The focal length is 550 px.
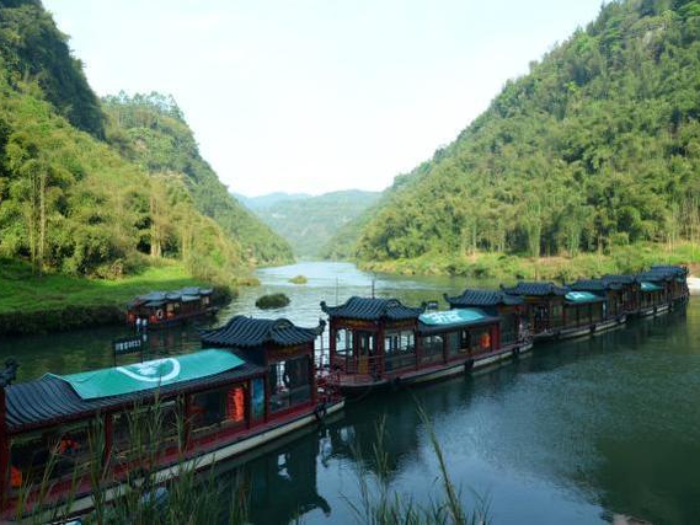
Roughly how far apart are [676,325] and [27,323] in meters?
55.5

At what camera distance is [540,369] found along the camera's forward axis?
3504 cm

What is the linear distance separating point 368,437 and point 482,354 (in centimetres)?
1332

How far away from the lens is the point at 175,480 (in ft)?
18.0

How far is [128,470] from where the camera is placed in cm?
527

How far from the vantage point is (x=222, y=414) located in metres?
20.4

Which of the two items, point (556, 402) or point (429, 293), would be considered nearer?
point (556, 402)

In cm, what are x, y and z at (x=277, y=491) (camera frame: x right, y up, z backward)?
(-245, -772, -1851)

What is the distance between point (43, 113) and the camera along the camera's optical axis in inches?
3051

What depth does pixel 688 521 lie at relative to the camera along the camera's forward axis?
16.4 metres

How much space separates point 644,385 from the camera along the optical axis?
102ft

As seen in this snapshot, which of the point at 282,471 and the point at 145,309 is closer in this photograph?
the point at 282,471

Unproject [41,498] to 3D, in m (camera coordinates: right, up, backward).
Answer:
(-2.68, -2.05, -4.72)

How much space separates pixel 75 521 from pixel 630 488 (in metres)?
16.8

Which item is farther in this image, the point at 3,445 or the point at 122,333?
the point at 122,333

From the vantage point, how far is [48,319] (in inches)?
1665

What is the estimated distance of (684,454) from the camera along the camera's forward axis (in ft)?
69.7

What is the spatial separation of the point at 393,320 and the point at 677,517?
1421 cm

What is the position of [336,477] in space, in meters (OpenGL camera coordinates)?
(-0.48, -7.63, -19.51)

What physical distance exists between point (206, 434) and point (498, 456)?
10.9 metres

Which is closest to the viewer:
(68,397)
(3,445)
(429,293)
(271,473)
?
(3,445)

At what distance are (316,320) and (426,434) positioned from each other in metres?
28.9

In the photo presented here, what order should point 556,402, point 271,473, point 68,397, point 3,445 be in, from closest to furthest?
point 3,445 → point 68,397 → point 271,473 → point 556,402
